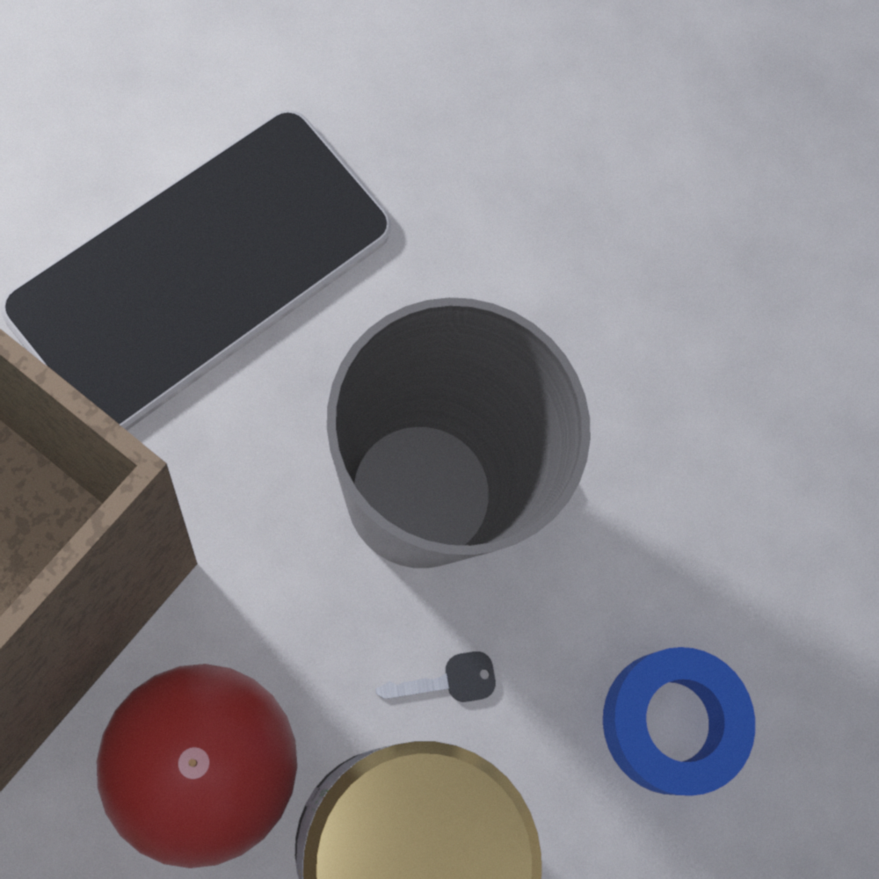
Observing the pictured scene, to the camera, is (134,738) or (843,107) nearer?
(134,738)

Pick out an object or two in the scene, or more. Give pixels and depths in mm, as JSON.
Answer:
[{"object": "key", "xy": [454, 679], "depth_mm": 507}]

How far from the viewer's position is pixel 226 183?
0.543 m

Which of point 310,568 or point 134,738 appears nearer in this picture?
point 134,738

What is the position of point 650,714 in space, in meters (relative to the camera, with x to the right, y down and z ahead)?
(0.086, 0.112, 0.517)

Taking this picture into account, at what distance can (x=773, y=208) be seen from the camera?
585 millimetres

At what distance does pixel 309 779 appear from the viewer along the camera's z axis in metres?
0.492

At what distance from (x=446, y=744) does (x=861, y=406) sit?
273mm

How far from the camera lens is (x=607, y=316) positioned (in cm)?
56.0

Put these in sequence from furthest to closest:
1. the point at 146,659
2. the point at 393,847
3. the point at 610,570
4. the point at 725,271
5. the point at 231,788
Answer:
the point at 725,271 > the point at 610,570 > the point at 146,659 > the point at 231,788 > the point at 393,847

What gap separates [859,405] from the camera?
565 mm

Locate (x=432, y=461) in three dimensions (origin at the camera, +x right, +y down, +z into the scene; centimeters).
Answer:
(-0.3, 0.9, 52.8)

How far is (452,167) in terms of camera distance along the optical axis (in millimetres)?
568

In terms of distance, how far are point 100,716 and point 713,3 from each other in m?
0.429

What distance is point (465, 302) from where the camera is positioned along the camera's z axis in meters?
0.432

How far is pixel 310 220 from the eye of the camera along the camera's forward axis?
0.543 m

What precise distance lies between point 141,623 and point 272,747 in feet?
0.277

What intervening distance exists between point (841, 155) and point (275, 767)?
384 mm
